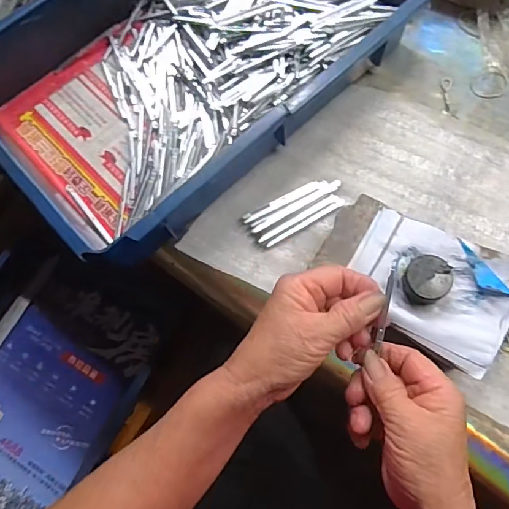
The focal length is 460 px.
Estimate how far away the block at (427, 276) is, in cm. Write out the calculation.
Endpoints: (400, 279), (453, 279)
True size ≈ 4.5 cm
Apparent size = 453 − 400 = 53 px
Depth = focal length × true size / apparent size = 460 × 4.5 / 53 = 39.1 cm
